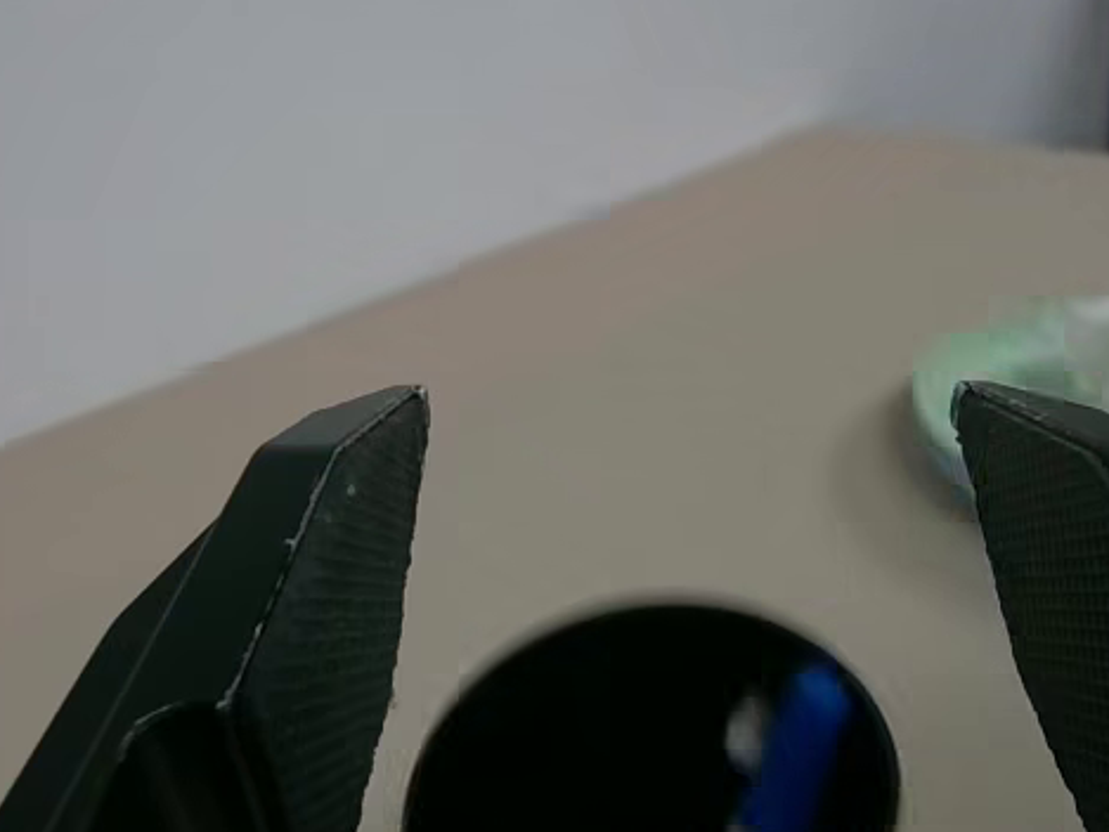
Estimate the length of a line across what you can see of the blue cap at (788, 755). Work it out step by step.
Actual size: about 1.4 cm
Endpoints: (765, 747), (828, 769)
Size in pixels = sqrt((828 - 765)^2 + (769 - 747)^2) = 67 px
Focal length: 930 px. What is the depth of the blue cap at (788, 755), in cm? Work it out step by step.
Depth = focal length * actual size / size in pixels = 930 * 1.4 / 67 = 19.4 cm
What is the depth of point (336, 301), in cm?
63.6
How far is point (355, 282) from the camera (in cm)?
64.1
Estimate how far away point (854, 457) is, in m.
0.406
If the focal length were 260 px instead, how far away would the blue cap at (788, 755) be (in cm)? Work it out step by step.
Depth = focal length * actual size / size in pixels = 260 * 1.4 / 67 = 5.4 cm
